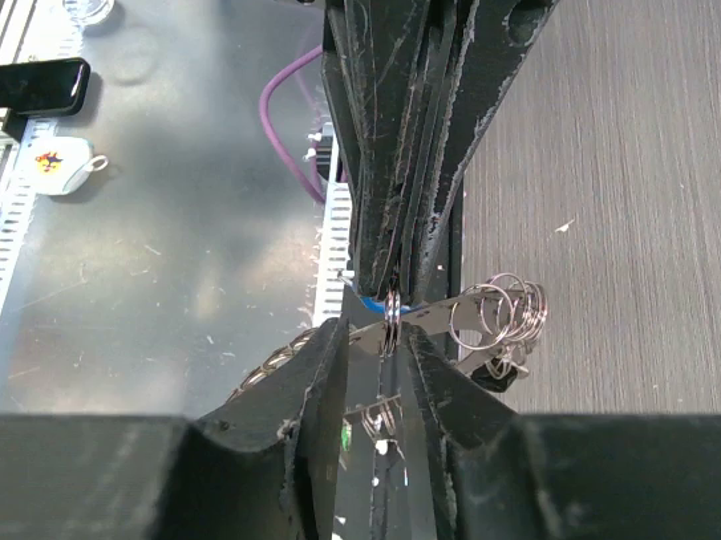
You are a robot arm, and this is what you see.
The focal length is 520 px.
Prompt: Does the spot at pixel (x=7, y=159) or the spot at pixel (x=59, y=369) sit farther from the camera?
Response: The spot at pixel (x=7, y=159)

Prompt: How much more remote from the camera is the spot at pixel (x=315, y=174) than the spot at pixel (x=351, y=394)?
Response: 7.7 centimeters

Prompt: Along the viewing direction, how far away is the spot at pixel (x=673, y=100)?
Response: 53.1 centimeters

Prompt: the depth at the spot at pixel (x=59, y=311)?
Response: 54.4 centimeters

